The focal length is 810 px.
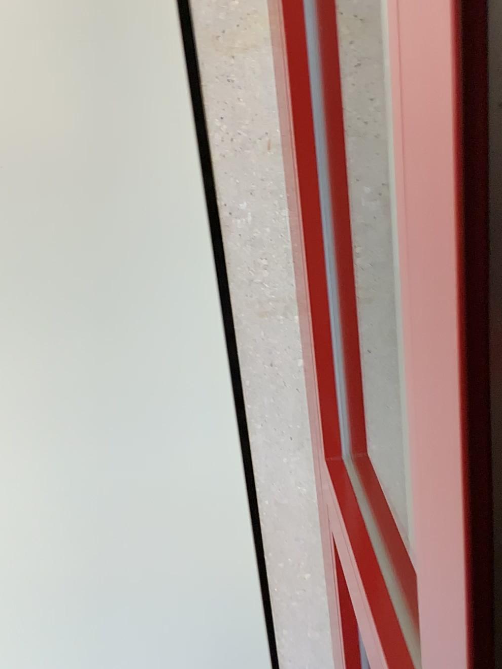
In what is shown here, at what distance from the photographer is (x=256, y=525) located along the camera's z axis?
1.12 metres

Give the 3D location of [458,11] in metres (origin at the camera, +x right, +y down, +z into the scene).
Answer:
(0.07, -0.11, 0.27)

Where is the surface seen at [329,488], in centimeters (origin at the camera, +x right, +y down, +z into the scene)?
(8, 16, 85)

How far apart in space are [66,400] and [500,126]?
37.2 inches

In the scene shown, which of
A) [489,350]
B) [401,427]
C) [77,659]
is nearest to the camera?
[489,350]

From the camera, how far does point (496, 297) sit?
1.05 feet

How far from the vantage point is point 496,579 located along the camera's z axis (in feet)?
1.19

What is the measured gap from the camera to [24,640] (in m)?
1.30

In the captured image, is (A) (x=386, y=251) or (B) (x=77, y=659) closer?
(A) (x=386, y=251)

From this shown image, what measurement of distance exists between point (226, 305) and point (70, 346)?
221mm

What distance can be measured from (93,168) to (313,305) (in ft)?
1.26

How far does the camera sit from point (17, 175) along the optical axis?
1.02m

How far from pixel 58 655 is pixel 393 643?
30.5 inches

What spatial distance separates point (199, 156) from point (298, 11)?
1.08ft

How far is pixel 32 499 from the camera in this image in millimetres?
1202

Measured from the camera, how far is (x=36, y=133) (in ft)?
3.30

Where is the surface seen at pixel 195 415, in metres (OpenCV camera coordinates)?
(-0.08, 0.12, 1.17)

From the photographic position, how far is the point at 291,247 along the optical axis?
35.1 inches

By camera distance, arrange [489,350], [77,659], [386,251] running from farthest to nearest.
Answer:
1. [77,659]
2. [386,251]
3. [489,350]

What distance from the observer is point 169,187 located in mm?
1038

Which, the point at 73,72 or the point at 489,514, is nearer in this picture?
the point at 489,514

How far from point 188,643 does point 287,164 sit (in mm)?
835
